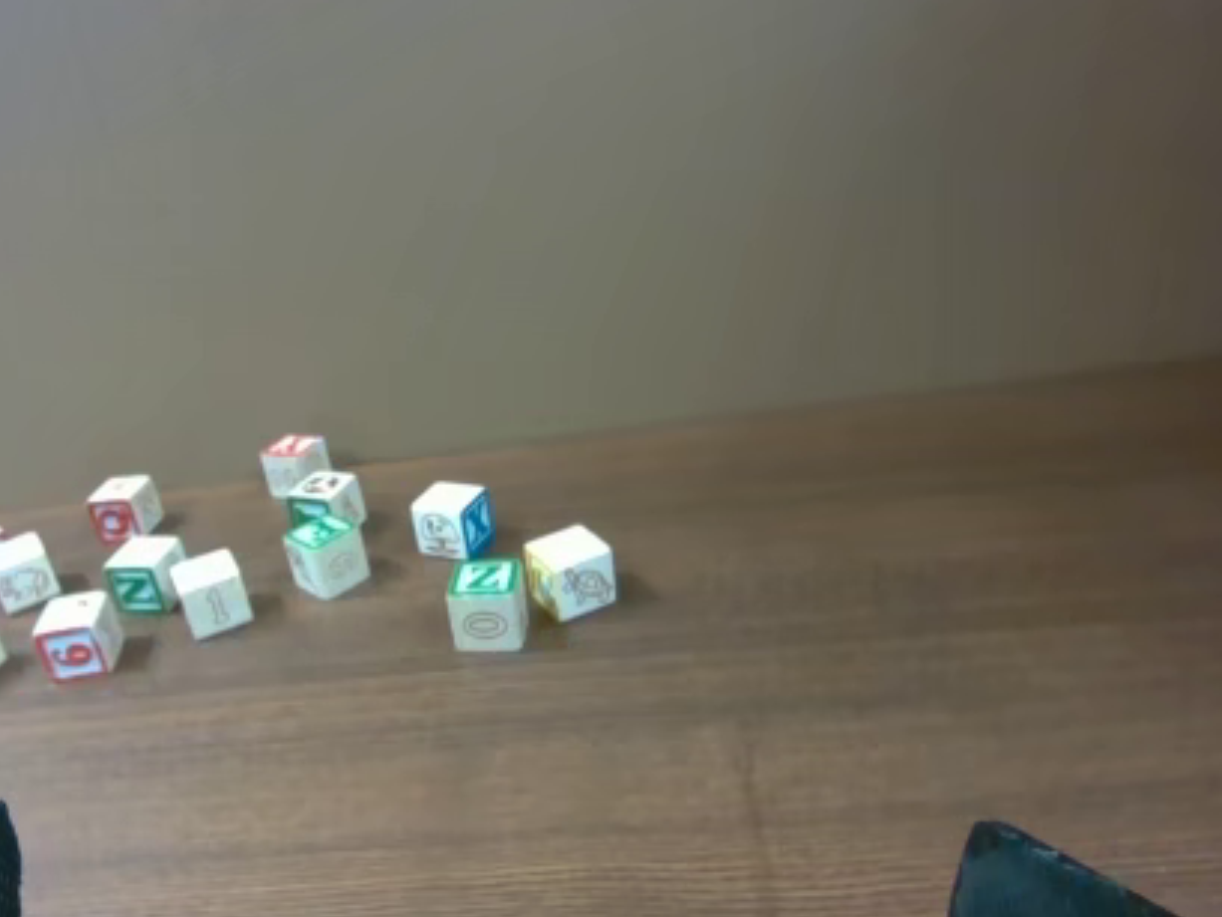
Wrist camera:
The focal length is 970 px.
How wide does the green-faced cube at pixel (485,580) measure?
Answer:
3.6 centimeters.
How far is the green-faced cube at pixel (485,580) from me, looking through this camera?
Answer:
43.0 centimeters.
